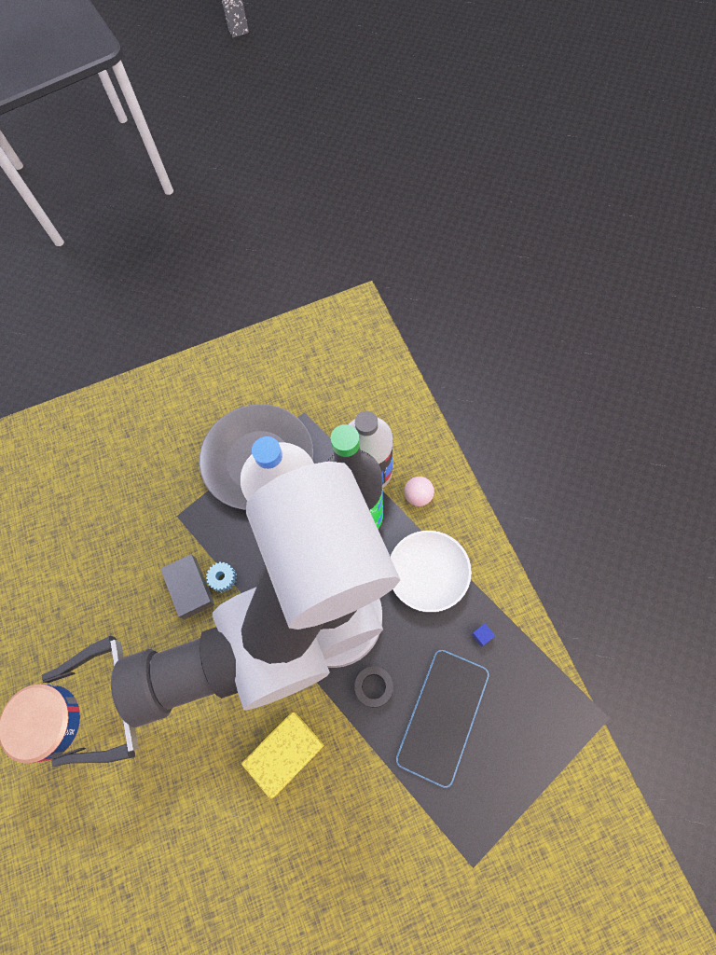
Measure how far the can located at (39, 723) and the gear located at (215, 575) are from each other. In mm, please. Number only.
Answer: 283
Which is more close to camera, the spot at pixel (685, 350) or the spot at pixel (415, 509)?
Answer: spot at pixel (415, 509)
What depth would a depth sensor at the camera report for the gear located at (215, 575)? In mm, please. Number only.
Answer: 915
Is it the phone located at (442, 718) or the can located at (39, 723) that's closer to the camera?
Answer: can
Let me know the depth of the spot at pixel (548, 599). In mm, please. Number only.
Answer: 1523
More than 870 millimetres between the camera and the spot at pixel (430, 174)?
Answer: Yep.
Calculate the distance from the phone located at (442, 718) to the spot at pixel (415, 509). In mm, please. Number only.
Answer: 295
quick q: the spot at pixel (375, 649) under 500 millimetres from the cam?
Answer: Nope.
